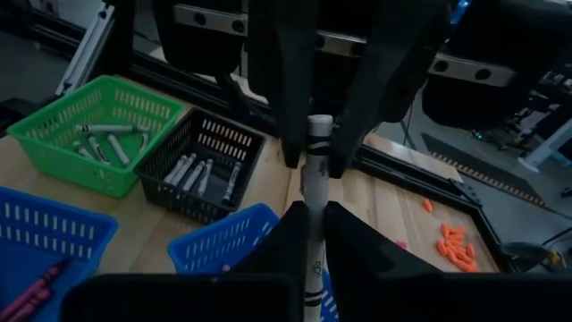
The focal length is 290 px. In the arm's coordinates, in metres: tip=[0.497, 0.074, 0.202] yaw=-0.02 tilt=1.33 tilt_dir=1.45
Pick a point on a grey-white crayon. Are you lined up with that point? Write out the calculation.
Grey-white crayon: pixel (315, 170)
Spot straight below the gripper: (316, 212)
Error right in the picture ~ -0.009 m
Error up in the picture ~ -0.001 m
Picture right, in the arm's axes = (cos(yaw), sin(yaw)) = (cos(-0.02), sin(-0.02)) = (1.000, -0.020)
Picture up, in the arm's axes = (-sin(yaw), cos(yaw)) = (0.020, 1.000)
Move = error right * picture right + error up * picture up = -0.009 * (1.000, -0.020) + (-0.001) * (0.020, 1.000) = (-0.009, -0.001) m
Goal = tip + move = (0.497, 0.074) + (-0.009, -0.001) = (0.488, 0.073) m
Distance to move = sqrt((-0.009)**2 + (-0.001)**2) = 0.009 m
Lined up (within 0.02 m)? 0.009 < 0.02, so yes
